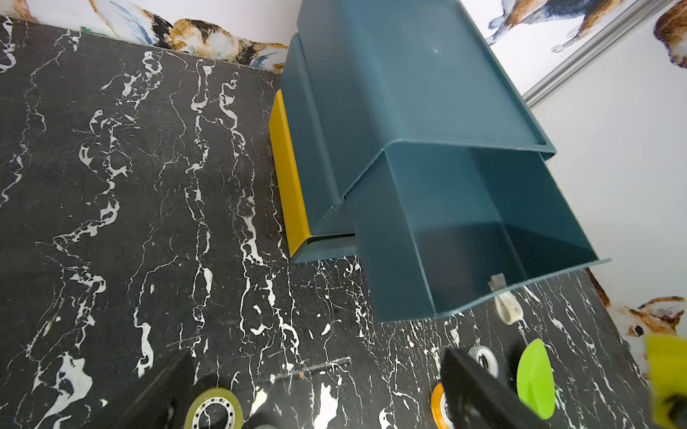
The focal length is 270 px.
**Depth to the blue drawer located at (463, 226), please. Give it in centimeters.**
About 26.9 cm from the camera.

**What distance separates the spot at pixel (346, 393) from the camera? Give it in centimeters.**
The camera is 30.5 cm from the spot at pixel (346, 393).

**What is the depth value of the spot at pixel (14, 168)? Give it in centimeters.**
24.3 cm or so.

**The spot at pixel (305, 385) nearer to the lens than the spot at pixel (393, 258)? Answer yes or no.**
no

